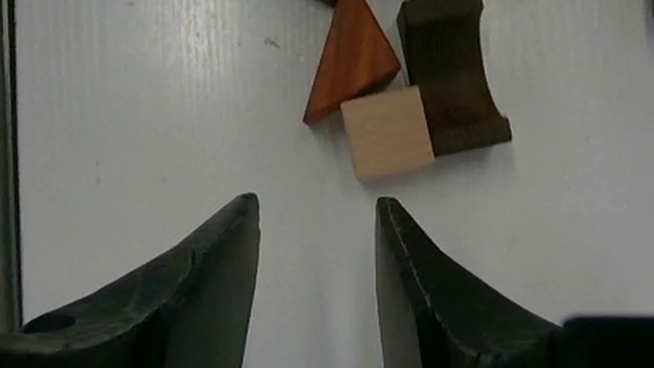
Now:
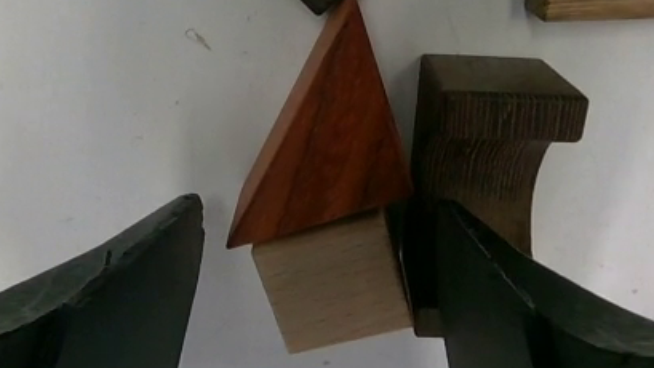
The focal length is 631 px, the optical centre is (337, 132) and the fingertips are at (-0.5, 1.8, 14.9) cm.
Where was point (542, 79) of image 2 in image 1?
out of view
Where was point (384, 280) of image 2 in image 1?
[410, 119]
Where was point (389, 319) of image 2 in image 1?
[419, 143]
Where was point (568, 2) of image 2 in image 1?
out of view
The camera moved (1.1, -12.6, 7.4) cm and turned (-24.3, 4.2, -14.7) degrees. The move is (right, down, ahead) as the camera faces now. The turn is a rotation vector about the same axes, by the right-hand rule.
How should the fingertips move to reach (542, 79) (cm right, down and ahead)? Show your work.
In image 1: out of view, so can't triangulate
Depth by eye: about 13.3 cm
Right of the camera = (x - centre x) * depth / focal length = (542 - 337) * 13.3 / 631 = 4.3 cm
Down from the camera = (y - centre y) * depth / focal length = (79 - 132) * 13.3 / 631 = -1.1 cm
Offset = (right, down, depth) - fingertips = (4.3, -1.1, 13.3) - (-0.5, 1.8, 14.9) = (4.8, -2.9, -1.6) cm
Between the fingers? no
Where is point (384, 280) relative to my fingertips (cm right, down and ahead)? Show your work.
In image 1: (410, 119)
Lens distortion: small
Corrected for the turn = (410, 119) rotated by (24.3, -4.2, 14.7) degrees = (406, -149)
Parallax in y = -149 - 280 = -429 px
Pixels from centre = -149 - 132 = -281 px
Depth = (focal length * move down - pixels from centre * move ahead) / parallax = (631 * (-12.6) - (-281) * 7.4) / (-429) = (-7950.6 - (-2079.4)) / (-429) = -5871.2 / (-429) = 13.7 cm
Right of the camera = (x - centre x) * depth / focal length = (384 - 337) * 13.7 / 631 = 1.0 cm
Down from the camera = (y - centre y) * depth / focal length = (280 - 132) * 13.7 / 631 = 3.2 cm
Offset = (right, down, depth) - fingertips = (1.0, 3.2, 13.7) - (-0.5, 1.8, 14.9) = (1.5, 1.4, -1.2) cm
Between the fingers? yes
